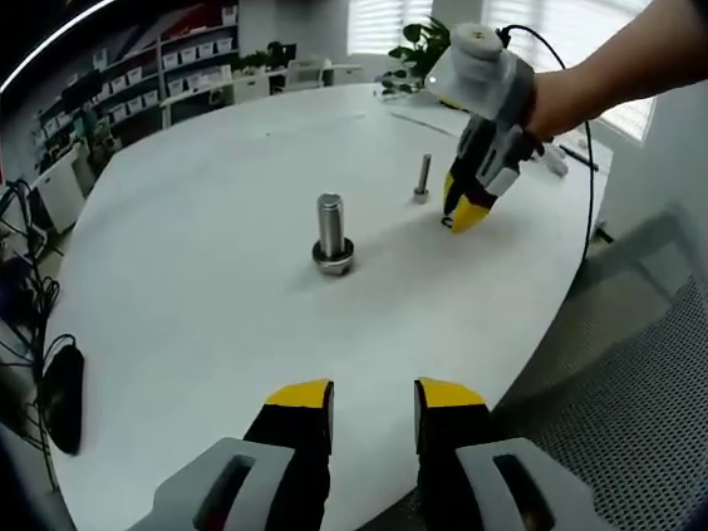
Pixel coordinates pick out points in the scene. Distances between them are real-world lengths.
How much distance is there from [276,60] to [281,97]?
9.765 ft

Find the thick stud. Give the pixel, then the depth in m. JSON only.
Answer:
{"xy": [333, 229], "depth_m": 0.202}

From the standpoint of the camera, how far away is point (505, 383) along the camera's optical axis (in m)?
0.16

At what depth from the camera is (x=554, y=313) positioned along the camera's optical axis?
0.20 metres

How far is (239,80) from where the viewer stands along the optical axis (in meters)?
2.24

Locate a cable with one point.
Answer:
(590, 177)

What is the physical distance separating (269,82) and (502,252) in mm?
3335

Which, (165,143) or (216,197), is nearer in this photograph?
(216,197)

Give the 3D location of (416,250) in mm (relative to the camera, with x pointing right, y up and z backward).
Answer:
(60, 15, -254)

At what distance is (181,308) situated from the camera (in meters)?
0.20

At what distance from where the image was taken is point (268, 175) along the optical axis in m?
0.37

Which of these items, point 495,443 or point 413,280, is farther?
point 413,280

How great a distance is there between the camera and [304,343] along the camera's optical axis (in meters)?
0.19

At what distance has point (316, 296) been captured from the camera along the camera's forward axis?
0.705ft

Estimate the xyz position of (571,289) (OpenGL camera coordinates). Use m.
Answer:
(0.234, -0.026, -0.215)

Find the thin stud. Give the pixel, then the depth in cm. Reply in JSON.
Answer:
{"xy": [423, 176], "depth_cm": 29.0}

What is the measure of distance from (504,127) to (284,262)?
0.744ft

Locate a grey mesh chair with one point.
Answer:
(655, 398)

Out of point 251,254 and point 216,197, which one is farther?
point 216,197

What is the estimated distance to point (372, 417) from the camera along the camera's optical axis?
0.486 feet

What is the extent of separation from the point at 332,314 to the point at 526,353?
0.529ft
